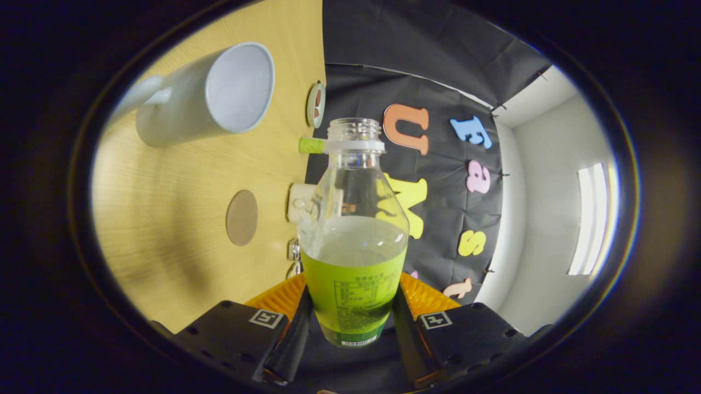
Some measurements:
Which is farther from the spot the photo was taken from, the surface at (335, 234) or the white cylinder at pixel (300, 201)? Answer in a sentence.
Of the surface at (335, 234) and the white cylinder at pixel (300, 201), the more distant from the viewpoint is the white cylinder at pixel (300, 201).
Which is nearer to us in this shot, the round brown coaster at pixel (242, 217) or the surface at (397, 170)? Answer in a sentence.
Checking the round brown coaster at pixel (242, 217) against the surface at (397, 170), the one with less depth is the round brown coaster at pixel (242, 217).
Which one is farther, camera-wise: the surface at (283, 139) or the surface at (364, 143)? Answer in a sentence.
Comparing the surface at (364, 143) and the surface at (283, 139), the more distant object is the surface at (283, 139).
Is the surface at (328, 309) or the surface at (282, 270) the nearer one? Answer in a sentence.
When the surface at (328, 309) and the surface at (282, 270) are compared by distance to the camera, the closer is the surface at (328, 309).
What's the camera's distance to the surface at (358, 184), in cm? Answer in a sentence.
The camera's distance to the surface at (358, 184) comes out to 8.9 cm.
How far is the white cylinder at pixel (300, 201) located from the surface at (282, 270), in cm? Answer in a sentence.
From the white cylinder at pixel (300, 201) to the surface at (282, 270) it is 29.2 cm.
